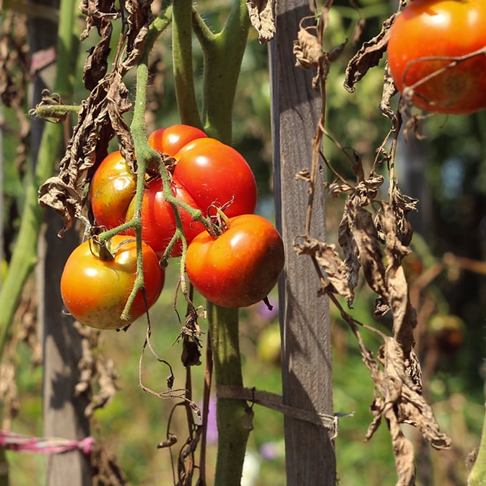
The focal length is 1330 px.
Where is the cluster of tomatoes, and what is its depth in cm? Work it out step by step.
Location: (170, 218)
Endpoints: (61, 286), (256, 194)
Apparent size = sqrt((256 - 61)**2 + (286 - 194)**2) = 216 px
Physical size ~ 12.3 cm
Depth = focal length * physical size / apparent size = 1330 * 12.3 / 216 = 75.7 cm
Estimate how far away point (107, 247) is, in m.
0.750
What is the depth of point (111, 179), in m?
0.762
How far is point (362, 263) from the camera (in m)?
0.741
